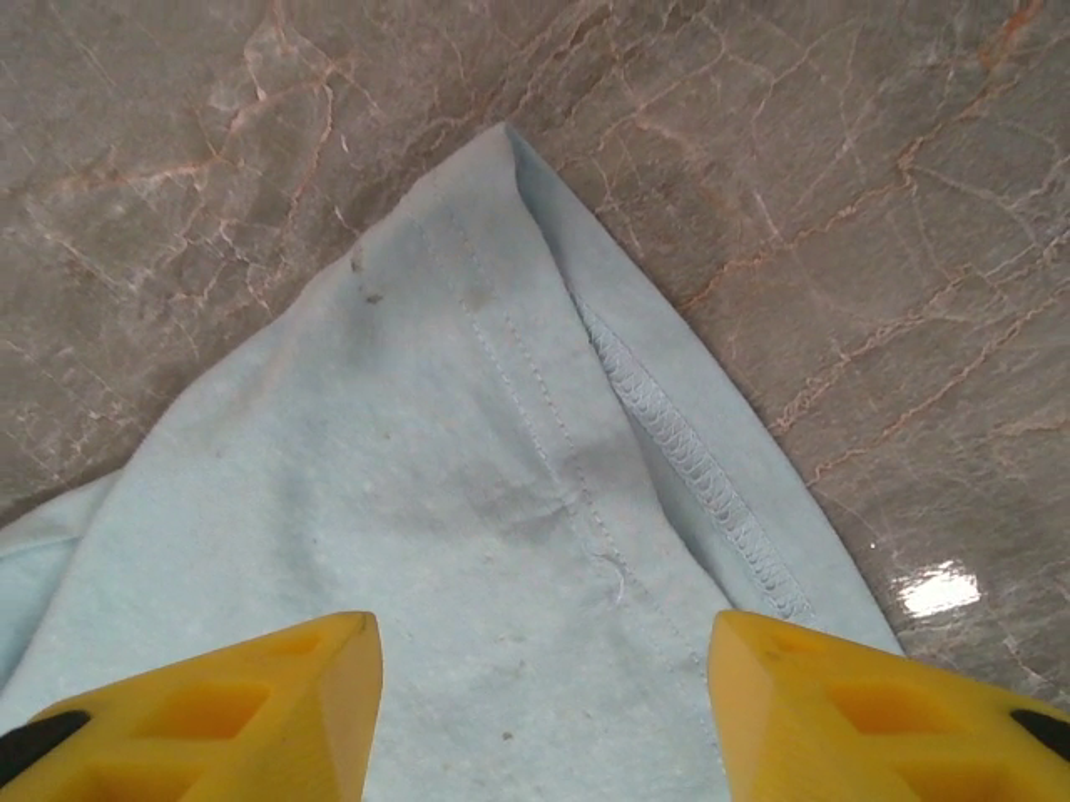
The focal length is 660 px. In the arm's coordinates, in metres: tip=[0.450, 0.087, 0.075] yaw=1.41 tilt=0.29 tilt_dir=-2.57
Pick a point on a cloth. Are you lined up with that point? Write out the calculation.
Cloth: pixel (480, 443)
Going straight down, the gripper lands at: (591, 495)
Gap right in the picture ~ -0.025 m
Gap up in the picture ~ 0.010 m
Picture right, in the arm's axes = (cos(yaw), sin(yaw)) = (cos(1.41), sin(1.41)) = (0.160, 0.987)
Picture up, in the arm's axes = (-sin(yaw), cos(yaw)) = (-0.987, 0.160)
Move = gap right * picture right + gap up * picture up = -0.025 * (0.160, 0.987) + 0.010 * (-0.987, 0.160) = (-0.014, -0.023) m
Goal = tip + move = (0.450, 0.087) + (-0.014, -0.023) = (0.436, 0.064) m
Distance to move = sqrt((-0.014)**2 + (-0.023)**2) = 0.027 m
Lined up (within 0.02 m)? 0.027 >= 0.02, so no
